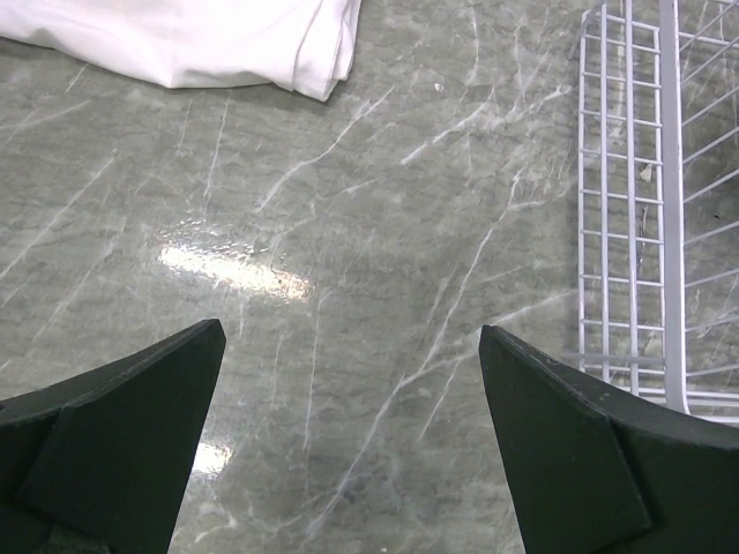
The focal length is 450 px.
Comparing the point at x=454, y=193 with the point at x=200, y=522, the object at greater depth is the point at x=454, y=193.
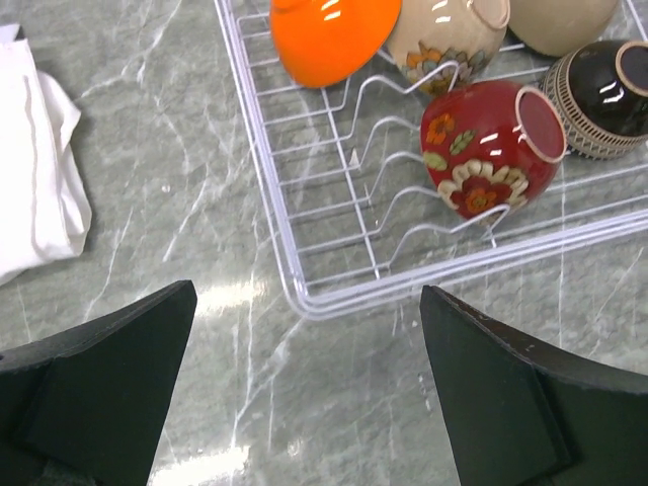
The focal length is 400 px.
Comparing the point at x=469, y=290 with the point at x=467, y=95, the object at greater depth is the point at x=469, y=290.
